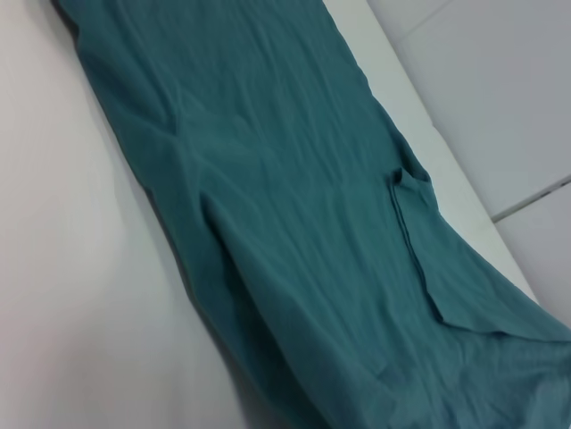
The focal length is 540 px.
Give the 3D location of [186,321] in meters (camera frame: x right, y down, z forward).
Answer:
(-0.042, 0.046, 0.245)

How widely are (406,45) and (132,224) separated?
0.896m

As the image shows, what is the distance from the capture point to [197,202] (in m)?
0.277

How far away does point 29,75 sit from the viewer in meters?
0.248

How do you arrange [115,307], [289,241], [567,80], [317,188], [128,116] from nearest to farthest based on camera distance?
[115,307] → [128,116] → [289,241] → [317,188] → [567,80]

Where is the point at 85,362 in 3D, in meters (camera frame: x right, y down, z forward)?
(-0.069, 0.051, 0.195)

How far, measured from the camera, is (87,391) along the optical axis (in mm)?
190

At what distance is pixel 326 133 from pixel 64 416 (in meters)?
0.361

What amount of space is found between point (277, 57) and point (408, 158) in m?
0.206

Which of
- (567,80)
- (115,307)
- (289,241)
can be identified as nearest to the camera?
(115,307)

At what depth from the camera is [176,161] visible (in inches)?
10.99

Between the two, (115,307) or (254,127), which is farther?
(254,127)

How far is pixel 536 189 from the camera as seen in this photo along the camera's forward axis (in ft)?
2.898

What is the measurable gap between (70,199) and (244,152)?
14.8cm

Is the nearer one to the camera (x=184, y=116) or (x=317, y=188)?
(x=184, y=116)

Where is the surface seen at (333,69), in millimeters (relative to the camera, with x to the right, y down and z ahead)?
(60, -167, 610)

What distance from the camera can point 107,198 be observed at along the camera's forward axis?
0.246 metres

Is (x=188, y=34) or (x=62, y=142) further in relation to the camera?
(x=188, y=34)

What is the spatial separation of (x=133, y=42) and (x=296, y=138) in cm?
15.9

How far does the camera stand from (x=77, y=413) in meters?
0.183

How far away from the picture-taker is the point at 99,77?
28.4 cm

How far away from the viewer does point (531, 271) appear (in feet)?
2.888

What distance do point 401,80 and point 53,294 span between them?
33.24 inches
